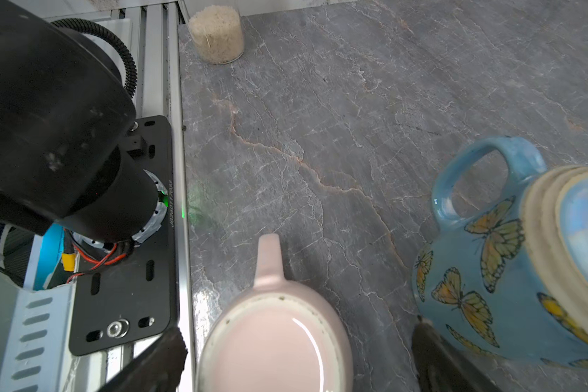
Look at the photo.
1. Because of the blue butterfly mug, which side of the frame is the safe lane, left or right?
Left
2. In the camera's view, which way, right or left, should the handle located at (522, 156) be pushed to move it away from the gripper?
Right
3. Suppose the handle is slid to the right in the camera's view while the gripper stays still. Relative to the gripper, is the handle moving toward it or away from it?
Away from it
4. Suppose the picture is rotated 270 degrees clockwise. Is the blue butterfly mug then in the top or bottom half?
Top
